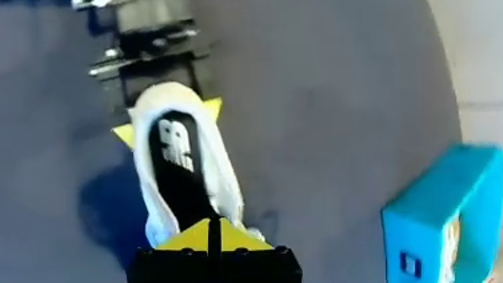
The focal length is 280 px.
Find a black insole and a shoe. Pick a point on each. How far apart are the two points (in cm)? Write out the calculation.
Black insole: at (175, 139), depth ≈ 30.4 cm
Shoe: at (187, 176), depth ≈ 30.2 cm
Difference in the image plane ≈ 4.3 cm
Depth difference = 30.4 − 30.2 = 0.2 cm
Straight-line distance = √(difference in the image plane² + depth difference²) = √(4.3² + 0.2²) = 4.3 cm
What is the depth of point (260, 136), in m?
0.37
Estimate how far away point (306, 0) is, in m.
0.39
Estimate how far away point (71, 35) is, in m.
0.31
